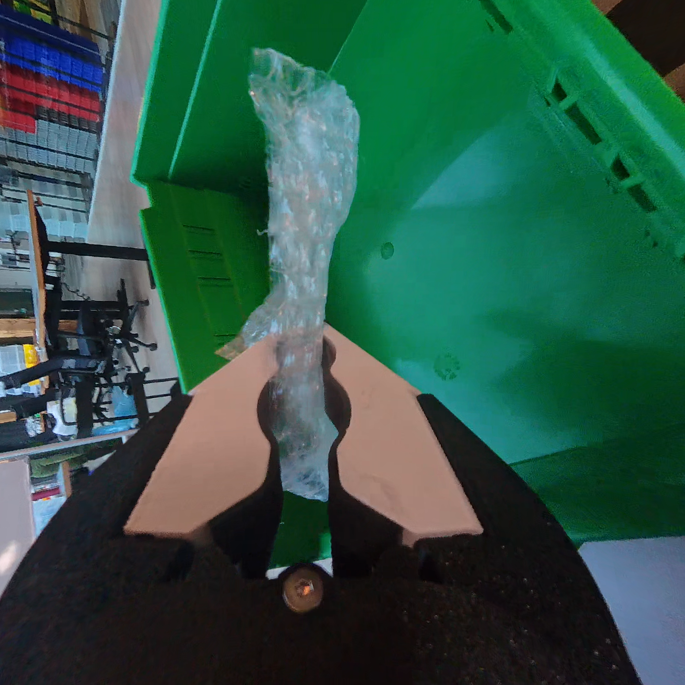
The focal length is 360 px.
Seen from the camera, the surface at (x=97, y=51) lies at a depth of 3.33 metres.
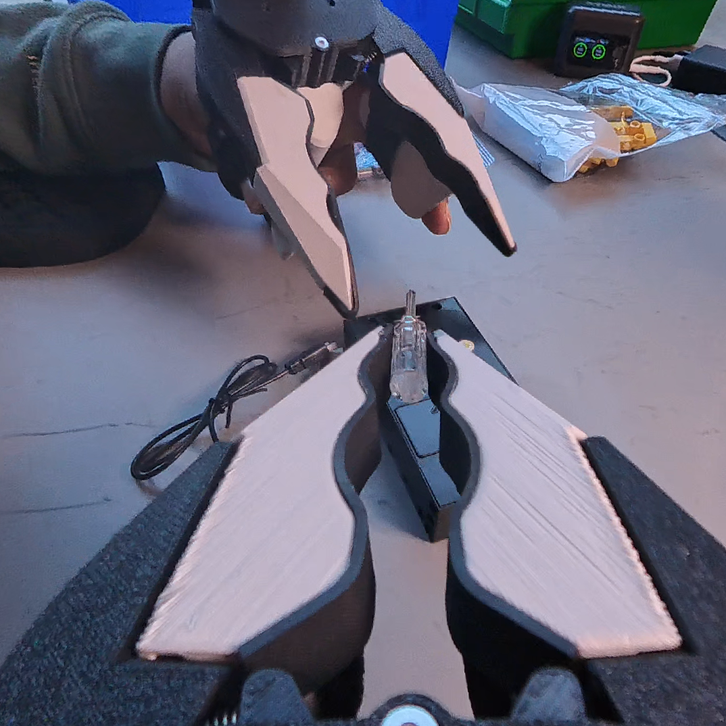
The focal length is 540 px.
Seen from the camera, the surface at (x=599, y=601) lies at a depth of 0.06 metres.
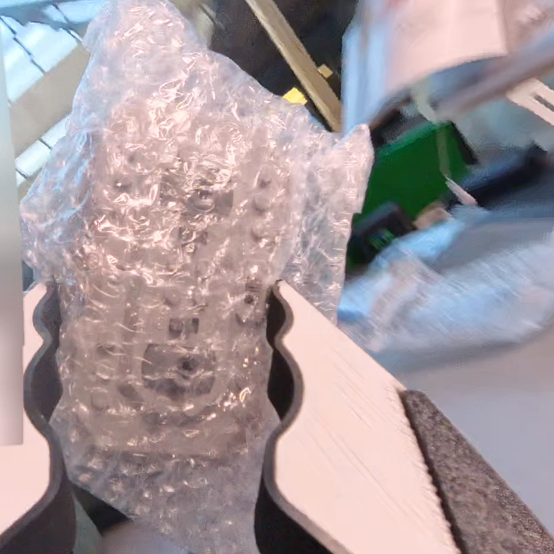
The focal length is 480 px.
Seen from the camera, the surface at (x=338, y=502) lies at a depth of 0.07 metres.
